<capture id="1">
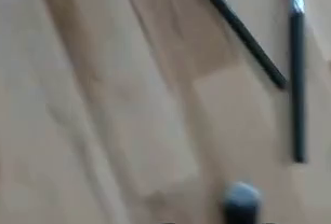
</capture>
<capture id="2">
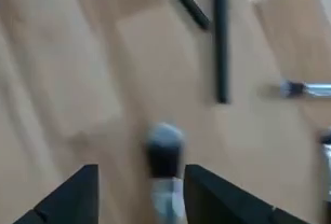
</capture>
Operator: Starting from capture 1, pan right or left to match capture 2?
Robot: right
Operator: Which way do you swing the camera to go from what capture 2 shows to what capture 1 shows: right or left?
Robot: left
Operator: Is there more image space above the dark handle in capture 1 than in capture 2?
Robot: yes
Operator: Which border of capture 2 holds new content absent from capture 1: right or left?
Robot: right
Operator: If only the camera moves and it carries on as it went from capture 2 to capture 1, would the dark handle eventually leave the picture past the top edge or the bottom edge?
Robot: the bottom edge
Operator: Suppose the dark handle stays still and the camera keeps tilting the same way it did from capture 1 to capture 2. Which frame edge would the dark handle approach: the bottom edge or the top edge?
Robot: the top edge
